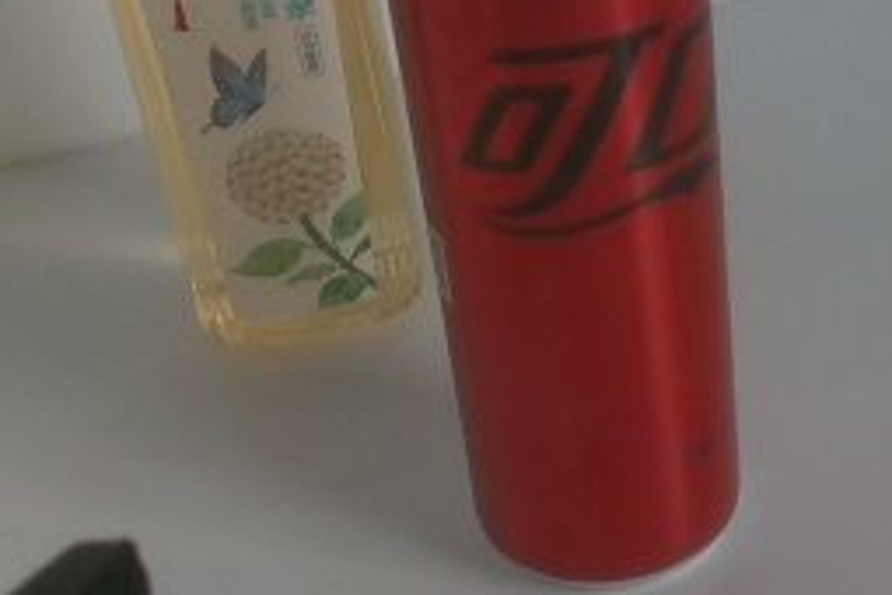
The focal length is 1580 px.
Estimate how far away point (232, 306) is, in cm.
40.1
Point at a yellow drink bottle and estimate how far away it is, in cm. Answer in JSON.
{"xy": [232, 57], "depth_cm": 36.4}
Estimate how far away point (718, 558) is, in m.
0.329
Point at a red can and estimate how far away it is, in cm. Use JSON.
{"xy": [564, 197], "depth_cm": 26.8}
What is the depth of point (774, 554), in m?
0.329
